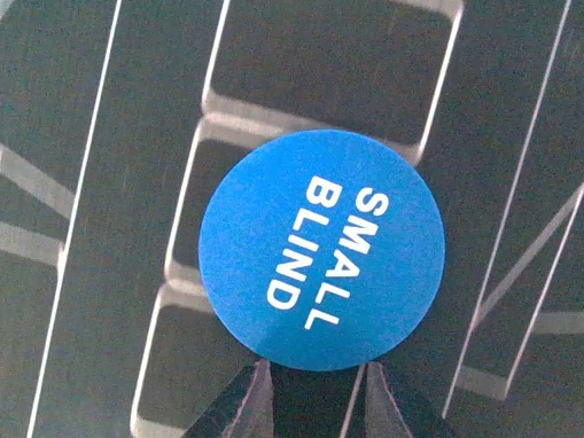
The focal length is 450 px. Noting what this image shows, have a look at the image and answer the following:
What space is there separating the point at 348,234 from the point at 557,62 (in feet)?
0.183

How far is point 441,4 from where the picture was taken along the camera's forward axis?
8.8 centimetres

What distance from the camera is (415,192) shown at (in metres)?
0.081

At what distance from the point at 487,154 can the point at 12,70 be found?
97 millimetres

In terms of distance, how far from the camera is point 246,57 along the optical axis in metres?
0.090

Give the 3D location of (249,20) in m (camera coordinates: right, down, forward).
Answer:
(-0.008, -0.039, 0.089)

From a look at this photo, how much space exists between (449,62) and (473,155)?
1.9 cm

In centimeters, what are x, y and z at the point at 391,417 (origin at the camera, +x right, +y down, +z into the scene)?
(1.6, 3.2, 7.1)

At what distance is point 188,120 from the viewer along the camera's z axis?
0.091 metres

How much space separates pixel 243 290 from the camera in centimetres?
8.4

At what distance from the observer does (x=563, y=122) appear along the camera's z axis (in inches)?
3.52

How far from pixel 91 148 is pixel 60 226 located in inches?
0.68

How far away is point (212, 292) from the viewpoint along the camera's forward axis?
0.084 m

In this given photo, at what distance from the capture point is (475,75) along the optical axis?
0.293 feet

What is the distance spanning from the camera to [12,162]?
3.66 inches

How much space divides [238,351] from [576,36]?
0.310 ft

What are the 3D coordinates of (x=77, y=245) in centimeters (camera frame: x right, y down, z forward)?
(-4.4, 0.6, 9.4)

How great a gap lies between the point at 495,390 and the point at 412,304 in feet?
0.105
